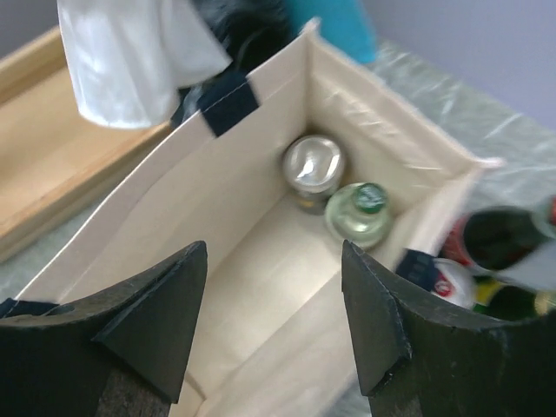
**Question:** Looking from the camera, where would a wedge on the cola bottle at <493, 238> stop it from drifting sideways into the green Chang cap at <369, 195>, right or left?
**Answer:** Left.

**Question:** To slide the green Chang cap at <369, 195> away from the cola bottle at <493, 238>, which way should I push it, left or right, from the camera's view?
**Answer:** Left.

